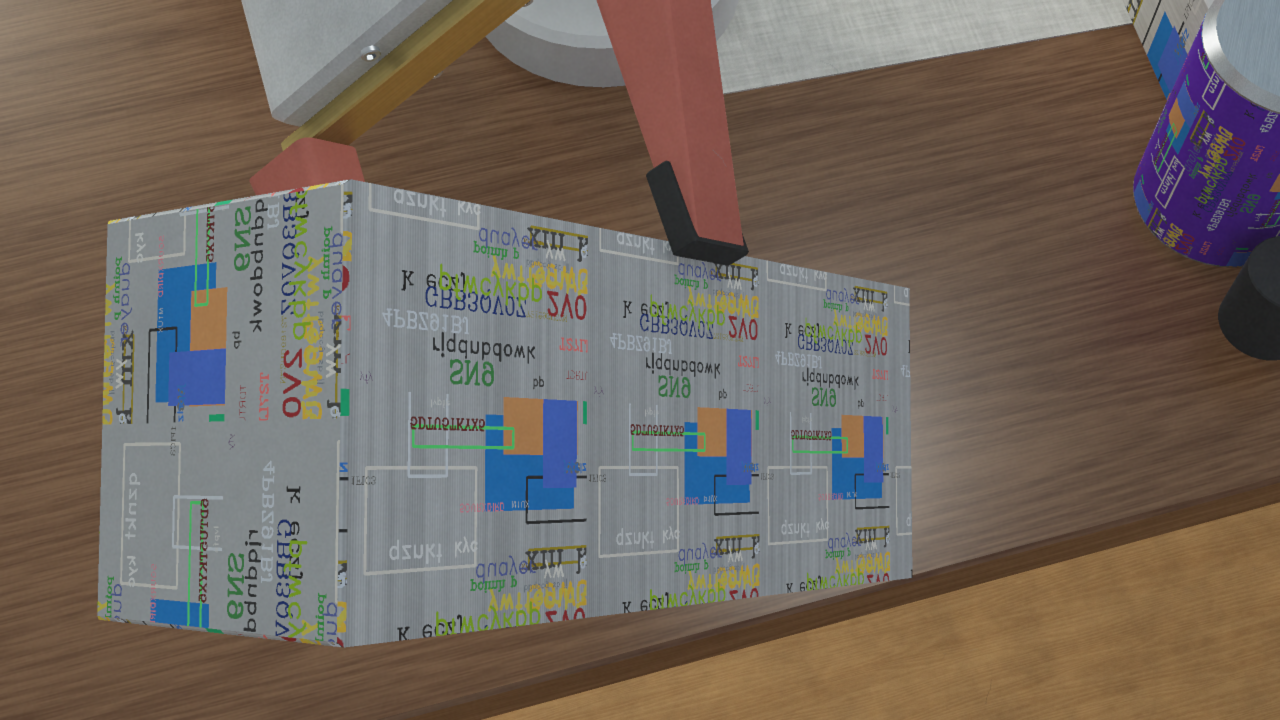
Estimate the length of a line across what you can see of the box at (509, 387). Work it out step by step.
Real size ≈ 7.5 cm
Edges: (503, 627), (514, 211)
Size in the image = √((514 − 503)² + (627 − 211)²) = 416 px
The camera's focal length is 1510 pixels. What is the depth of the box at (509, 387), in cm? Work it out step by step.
Distance = focal length × real size ÷ size in the image = 1510 × 7.5 ÷ 416 = 27.2 cm
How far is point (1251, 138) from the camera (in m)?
0.592
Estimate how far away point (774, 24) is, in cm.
74.0
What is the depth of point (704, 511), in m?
0.319
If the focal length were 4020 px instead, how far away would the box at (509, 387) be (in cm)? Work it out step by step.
Distance = focal length × real size ÷ size in the image = 4020 × 7.5 ÷ 416 = 72.5 cm
